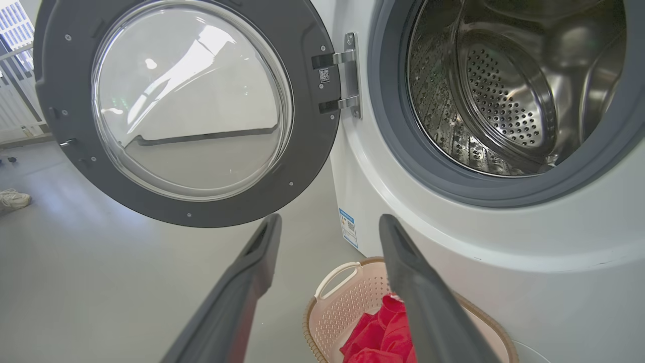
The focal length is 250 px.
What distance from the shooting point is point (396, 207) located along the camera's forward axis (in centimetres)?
42.7

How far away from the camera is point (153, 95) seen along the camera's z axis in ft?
1.04

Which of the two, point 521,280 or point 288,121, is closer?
point 521,280

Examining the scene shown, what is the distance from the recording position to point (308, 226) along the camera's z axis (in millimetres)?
768

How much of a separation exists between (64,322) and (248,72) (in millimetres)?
771

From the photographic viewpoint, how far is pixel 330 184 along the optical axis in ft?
3.09

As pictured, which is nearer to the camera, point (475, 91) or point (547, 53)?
point (547, 53)

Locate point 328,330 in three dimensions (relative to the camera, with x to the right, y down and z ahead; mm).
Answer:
(7, 259, 425)

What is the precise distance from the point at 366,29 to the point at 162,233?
2.912 feet

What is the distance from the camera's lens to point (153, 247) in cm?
77.6

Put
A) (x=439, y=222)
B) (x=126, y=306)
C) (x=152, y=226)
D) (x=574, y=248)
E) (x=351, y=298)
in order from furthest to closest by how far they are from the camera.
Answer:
(x=152, y=226)
(x=126, y=306)
(x=351, y=298)
(x=439, y=222)
(x=574, y=248)

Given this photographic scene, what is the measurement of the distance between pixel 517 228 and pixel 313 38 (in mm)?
364

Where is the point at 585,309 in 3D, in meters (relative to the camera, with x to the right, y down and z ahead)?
(0.258, 0.125, 0.228)

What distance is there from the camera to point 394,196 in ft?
1.43

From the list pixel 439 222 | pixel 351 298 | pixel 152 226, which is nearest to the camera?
pixel 439 222

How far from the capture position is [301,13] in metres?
0.33

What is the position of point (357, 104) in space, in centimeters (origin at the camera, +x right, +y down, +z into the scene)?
(5.8, -13.4, 42.2)

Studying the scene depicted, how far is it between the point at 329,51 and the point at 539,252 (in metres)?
0.38

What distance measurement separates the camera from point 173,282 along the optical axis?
0.64 meters

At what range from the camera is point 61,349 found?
49.7cm

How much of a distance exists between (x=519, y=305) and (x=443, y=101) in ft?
1.34

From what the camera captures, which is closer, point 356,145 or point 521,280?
point 521,280

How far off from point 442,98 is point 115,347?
0.89 metres
